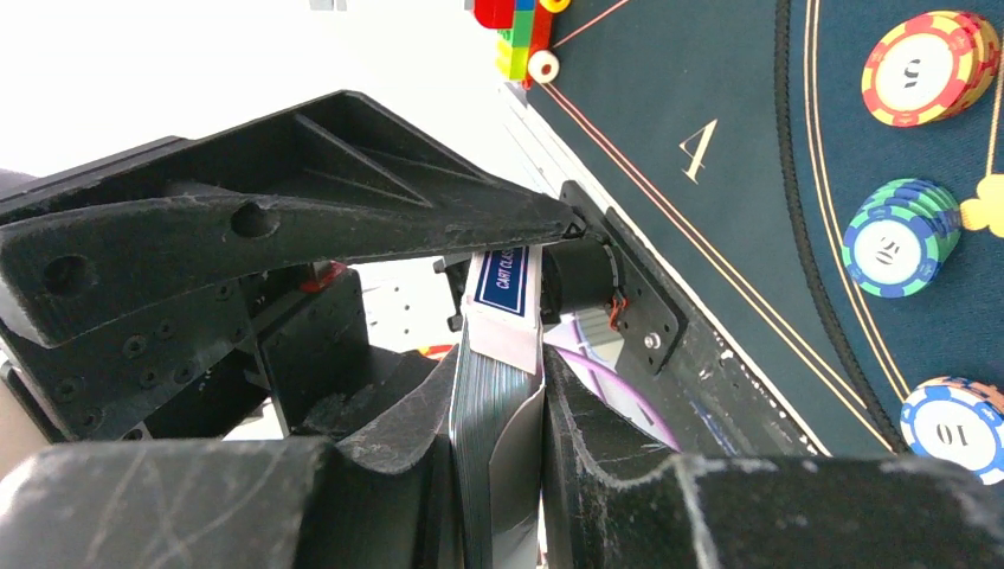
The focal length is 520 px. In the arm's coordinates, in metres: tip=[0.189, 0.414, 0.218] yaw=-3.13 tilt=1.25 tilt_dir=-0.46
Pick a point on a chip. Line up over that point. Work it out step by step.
Chip: at (921, 59)
Where the gripper would land: (951, 295)
Offset right in the picture ≈ -0.025 m
Offset up in the picture ≈ 0.091 m
Picture right, in the arm's axes = (cos(yaw), sin(yaw)) = (cos(-3.13), sin(-3.13)) = (-1.000, -0.012)
Picture up, in the arm's axes = (-sin(yaw), cos(yaw)) = (0.012, -1.000)
Move = offset right × picture right + offset up × picture up = -0.025 × (-1.000, -0.012) + 0.091 × (0.012, -1.000) = (0.026, -0.091) m
Target = tip + move = (0.189, 0.414) + (0.026, -0.091) = (0.215, 0.323) m
Distance to move = √(0.026² + (-0.091)²) = 0.095 m
Lined up before the move (within 0.02 m)? 0.095 ≥ 0.02, so no
